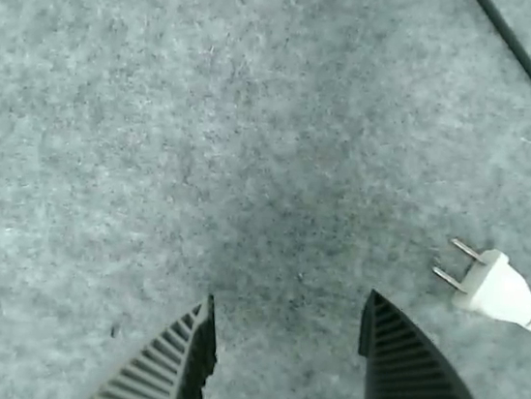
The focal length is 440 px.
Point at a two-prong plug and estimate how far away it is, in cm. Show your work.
Location: (494, 289)
Endpoints: (494, 319), (514, 268)
Span in the image = sqrt((514 - 494)^2 + (319 - 268)^2) = 55 px
Real span: about 2.0 cm
Depth = focal length * real span / span in the image = 440 * 2.0 / 55 = 16.0 cm
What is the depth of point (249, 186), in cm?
16.0
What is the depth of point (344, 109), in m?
0.17
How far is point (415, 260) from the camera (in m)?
0.17
